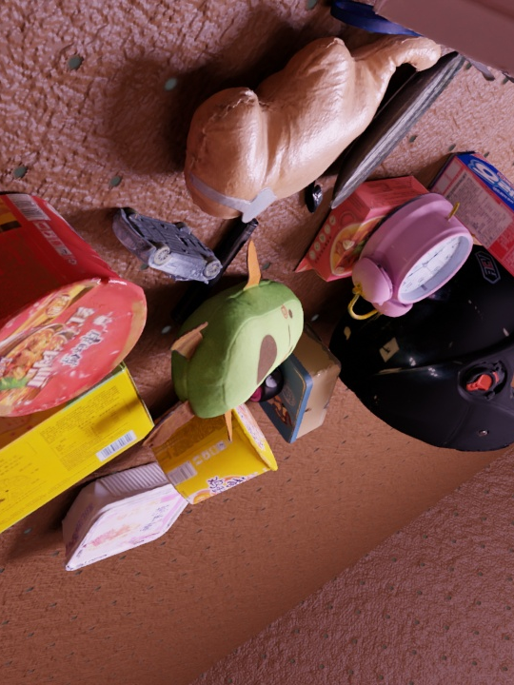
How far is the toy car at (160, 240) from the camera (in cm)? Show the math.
Endpoints: (112, 221), (221, 269)
True size ≈ 10.0 cm
Size in pixels = sqrt((221 - 112)^2 + (269 - 221)^2) = 119 px
Focal length ≈ 870 px
Distance from the camera = focal length * true size / size in pixels = 870 * 10.0 / 119 = 73.1 cm
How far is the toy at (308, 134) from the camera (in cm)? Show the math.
Endpoints: (187, 188), (438, 44)
True size ≈ 22.7 cm
Size in pixels = sqrt((438 - 187)^2 + (188 - 44)^2) = 289 px
Distance from the camera = focal length * true size / size in pixels = 870 * 22.7 / 289 = 68.3 cm
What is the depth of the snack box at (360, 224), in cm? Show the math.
Endpoints: (412, 175), (319, 276)
True size ≈ 14.8 cm
Size in pixels = sqrt((412 - 319)^2 + (276 - 175)^2) = 137 px
Distance from the camera = focal length * true size / size in pixels = 870 * 14.8 / 137 = 94.0 cm
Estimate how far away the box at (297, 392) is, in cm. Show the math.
Endpoints: (327, 347), (281, 436)
True size ≈ 12.5 cm
Size in pixels = sqrt((327 - 281)^2 + (436 - 347)^2) = 100 px
Distance from the camera = focal length * true size / size in pixels = 870 * 12.5 / 100 = 108.8 cm
